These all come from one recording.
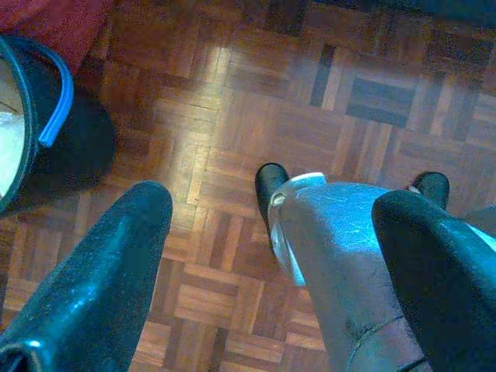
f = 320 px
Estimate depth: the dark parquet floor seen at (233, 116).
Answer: roughly 24.6 inches
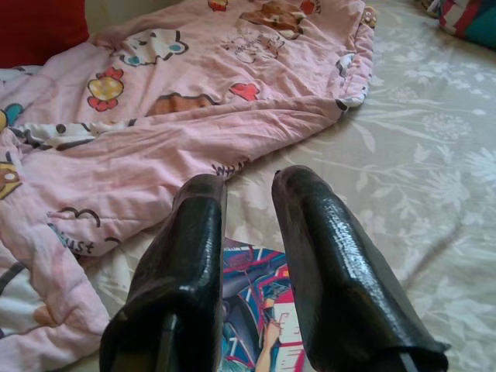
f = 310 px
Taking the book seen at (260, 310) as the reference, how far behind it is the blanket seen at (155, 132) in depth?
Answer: roughly 5.7 inches
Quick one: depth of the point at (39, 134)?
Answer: roughly 19.3 inches
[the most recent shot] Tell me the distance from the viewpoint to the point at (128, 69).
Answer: roughly 26.5 inches
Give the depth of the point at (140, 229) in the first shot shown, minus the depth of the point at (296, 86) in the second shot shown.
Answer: -22.1 inches
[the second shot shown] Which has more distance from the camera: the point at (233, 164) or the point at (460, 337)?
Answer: the point at (233, 164)
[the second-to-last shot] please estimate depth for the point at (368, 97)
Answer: roughly 24.3 inches
